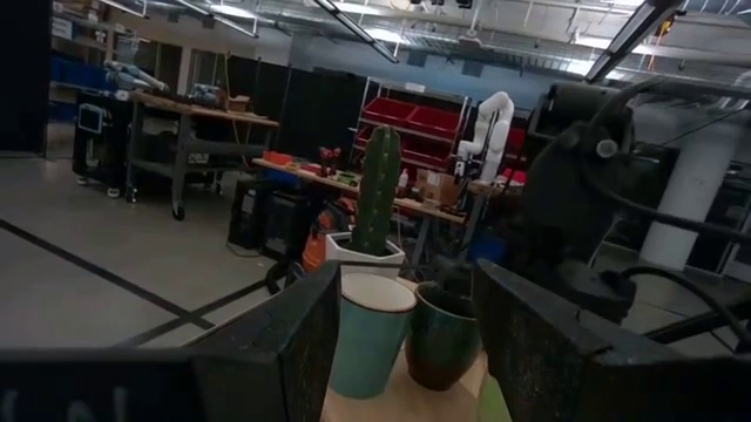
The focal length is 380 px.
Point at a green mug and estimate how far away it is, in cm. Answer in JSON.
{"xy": [379, 300], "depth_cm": 40.5}
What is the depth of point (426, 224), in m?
2.799
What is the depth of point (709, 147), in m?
4.028
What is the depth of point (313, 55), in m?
5.105
